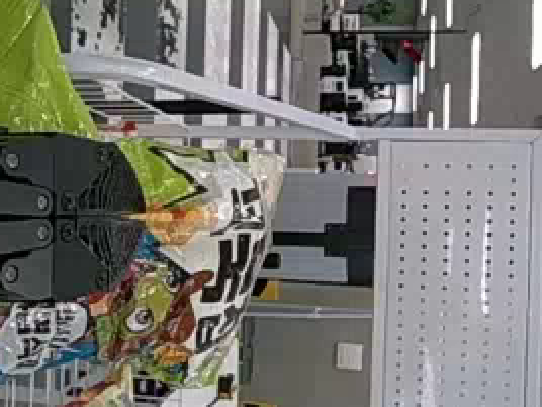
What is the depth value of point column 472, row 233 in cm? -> 47.4
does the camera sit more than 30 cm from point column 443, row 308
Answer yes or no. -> yes
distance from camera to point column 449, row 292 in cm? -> 48.2
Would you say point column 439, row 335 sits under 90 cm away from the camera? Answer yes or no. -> yes
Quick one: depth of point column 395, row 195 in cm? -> 48.8
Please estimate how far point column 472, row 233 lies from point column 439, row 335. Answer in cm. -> 12.5
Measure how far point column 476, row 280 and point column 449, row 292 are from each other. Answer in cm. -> 3.3
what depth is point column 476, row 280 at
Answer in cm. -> 47.5
